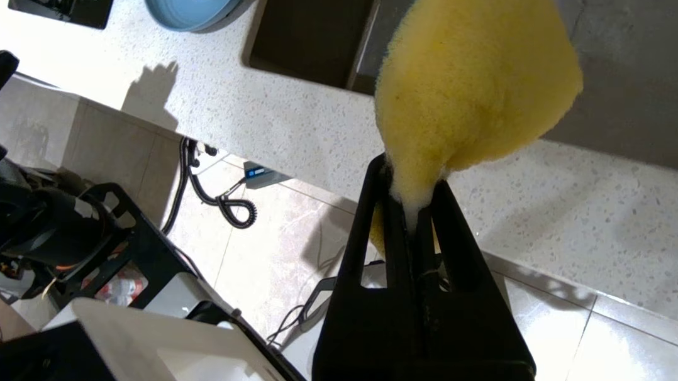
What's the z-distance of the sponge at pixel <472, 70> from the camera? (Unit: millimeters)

113mm, roughly.

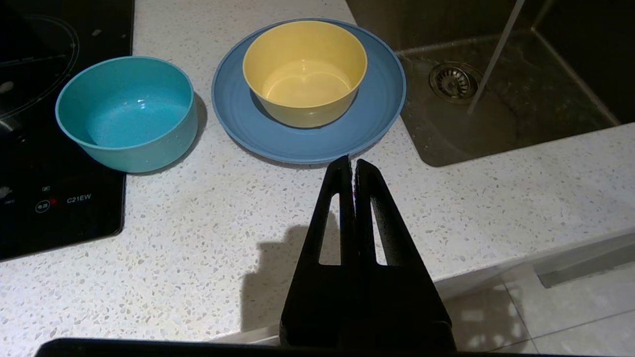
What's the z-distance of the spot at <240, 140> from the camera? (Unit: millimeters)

316mm, roughly.

